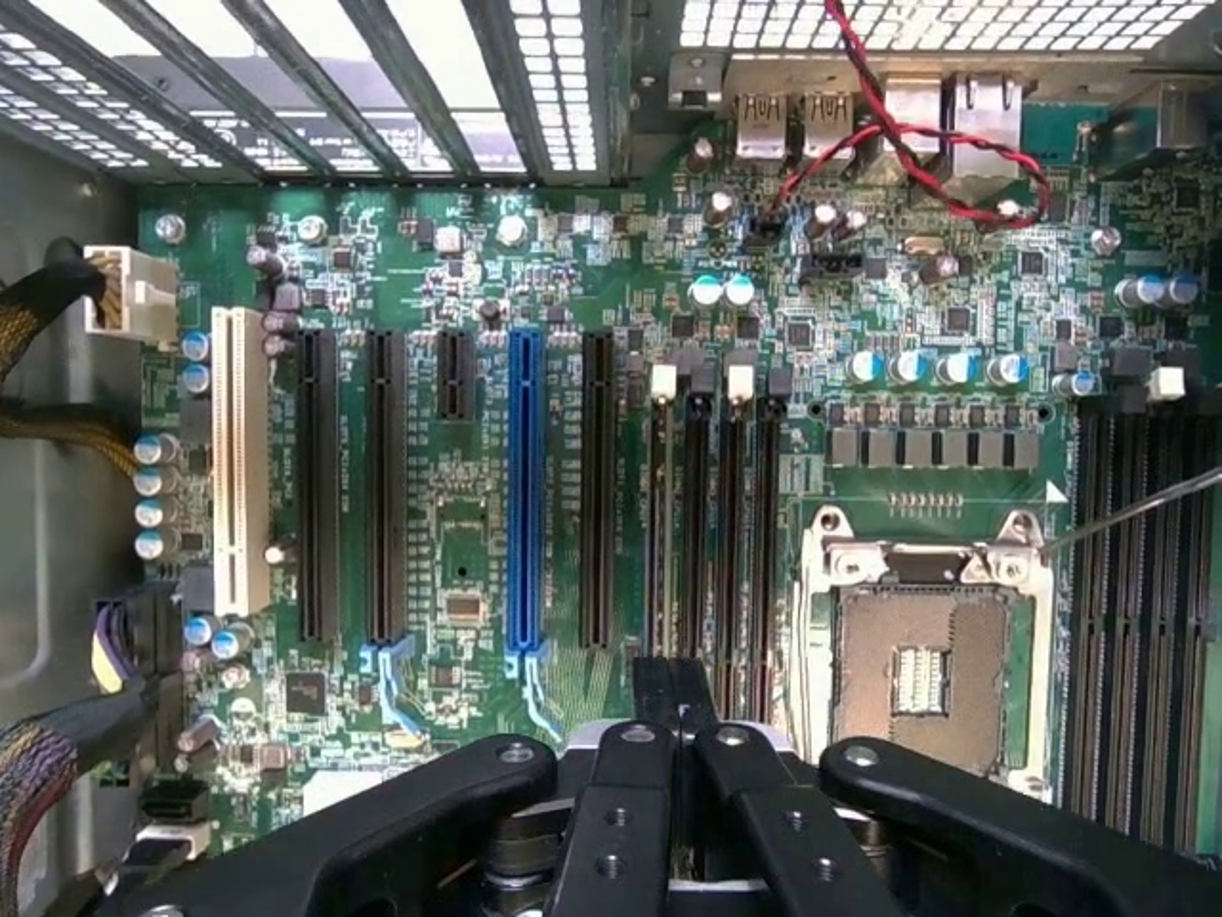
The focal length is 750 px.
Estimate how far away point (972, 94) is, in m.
0.18
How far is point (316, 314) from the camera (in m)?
0.22
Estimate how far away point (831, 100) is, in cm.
19.8
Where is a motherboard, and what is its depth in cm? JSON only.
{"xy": [489, 444], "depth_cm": 22.1}
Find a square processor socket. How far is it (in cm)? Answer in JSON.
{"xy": [923, 650], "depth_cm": 22.0}
